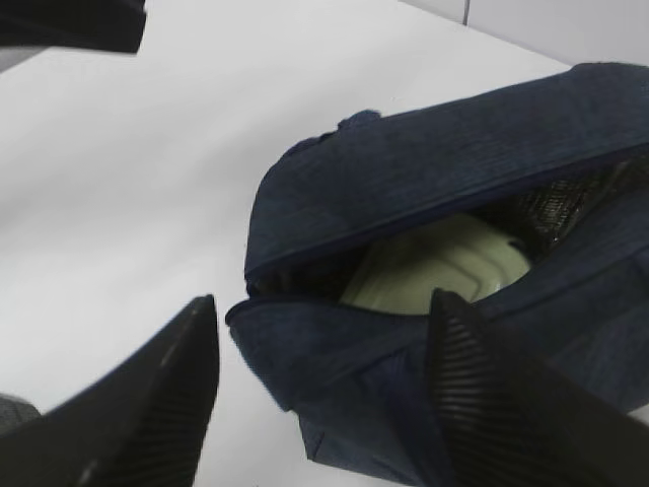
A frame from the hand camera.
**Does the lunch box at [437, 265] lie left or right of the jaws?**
right

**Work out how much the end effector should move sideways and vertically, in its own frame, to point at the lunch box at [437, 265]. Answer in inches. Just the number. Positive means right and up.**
2.3, -1.9

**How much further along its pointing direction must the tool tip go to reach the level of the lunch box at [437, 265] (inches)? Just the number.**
4.5

